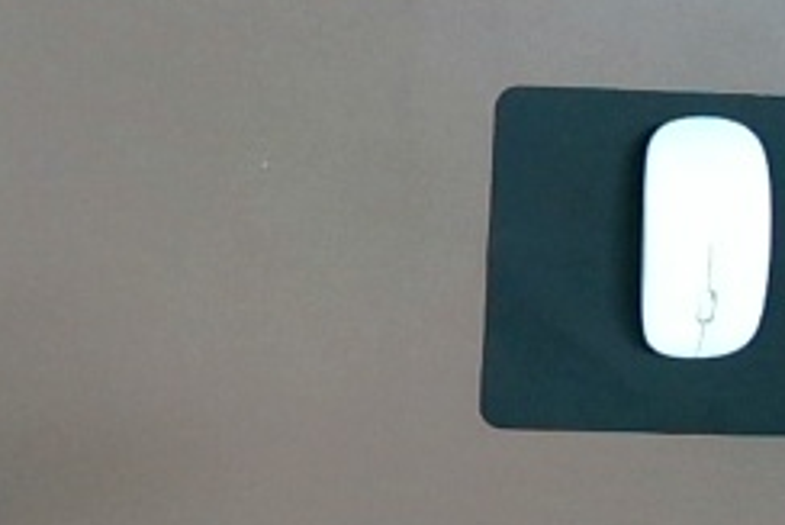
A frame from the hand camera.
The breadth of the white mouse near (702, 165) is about 6.0cm.
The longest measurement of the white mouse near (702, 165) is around 11.2cm.
